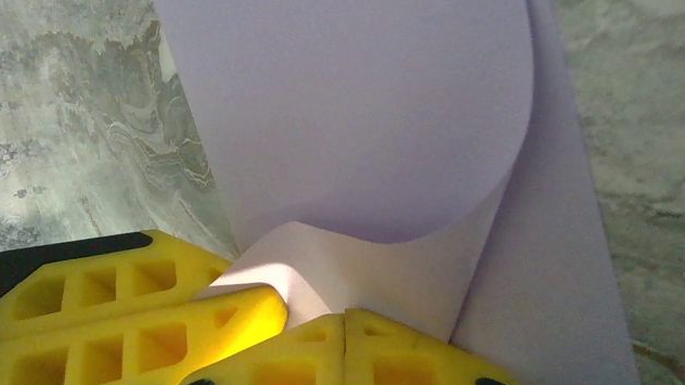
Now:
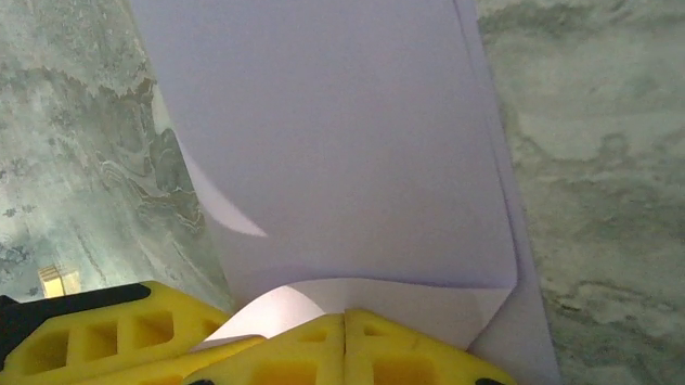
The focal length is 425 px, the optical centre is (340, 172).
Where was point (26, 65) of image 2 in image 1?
[33, 33]
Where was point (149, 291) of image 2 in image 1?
[150, 239]
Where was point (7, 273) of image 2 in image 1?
hidden
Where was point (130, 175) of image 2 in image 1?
[137, 133]
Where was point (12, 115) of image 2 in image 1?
[22, 92]
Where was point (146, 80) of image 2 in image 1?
[153, 23]
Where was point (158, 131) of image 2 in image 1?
[166, 79]
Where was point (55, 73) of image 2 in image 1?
[62, 36]
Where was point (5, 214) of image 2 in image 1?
[17, 194]
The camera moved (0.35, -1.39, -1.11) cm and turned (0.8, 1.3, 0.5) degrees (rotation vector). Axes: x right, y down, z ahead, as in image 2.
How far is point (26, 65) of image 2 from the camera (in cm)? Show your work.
Same point in image 1: (33, 33)
Lens distortion: small
Without the rotation = (33, 33) rotated by (-0.8, -1.3, -0.5) degrees = (18, 40)
Shift in y = 40 - 65 = -25 px
Pixels from centre = 40 - 172 = -132 px
Depth = (focal length * move down - pixels from centre * move ahead) / shift = (425 * (-1.39) - (-132) * (-1.11)) / (-25) = (-590.75 - 146.52) / (-25) = -737.27 / (-25) = 29.5 cm
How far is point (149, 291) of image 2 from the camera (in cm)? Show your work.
Same point in image 1: (150, 239)
Lens distortion: small
Without the rotation = (150, 239) rotated by (-0.8, -1.3, -0.5) degrees = (138, 248)
Shift in y = 248 - 291 = -43 px
Pixels from centre = 248 - 172 = 76 px
Depth = (focal length * move down - pixels from centre * move ahead) / shift = (425 * (-1.39) - 76 * (-1.11)) / (-43) = (-590.75 - (-84.36)) / (-43) = -506.39 / (-43) = 11.8 cm
